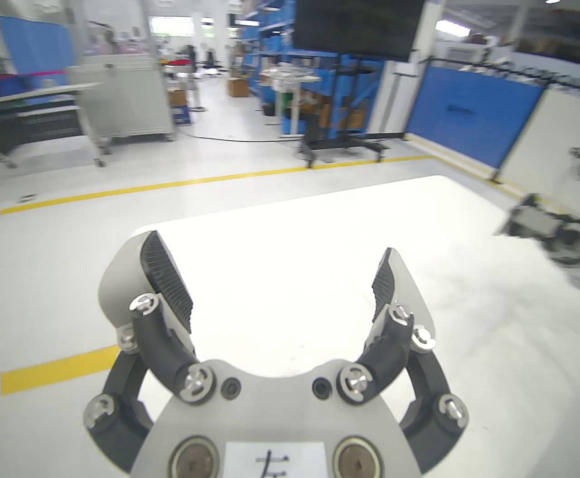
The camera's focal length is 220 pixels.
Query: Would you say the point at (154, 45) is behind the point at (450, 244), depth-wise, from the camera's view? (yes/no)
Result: yes
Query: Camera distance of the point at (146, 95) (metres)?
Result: approximately 2.43 m
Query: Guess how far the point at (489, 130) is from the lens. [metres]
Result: approximately 2.35 m
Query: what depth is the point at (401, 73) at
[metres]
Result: approximately 2.28 m
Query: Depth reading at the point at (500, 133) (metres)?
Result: approximately 2.27 m
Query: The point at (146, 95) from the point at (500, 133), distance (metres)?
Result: approximately 4.12 m
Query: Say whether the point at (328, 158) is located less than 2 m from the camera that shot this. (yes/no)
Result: no
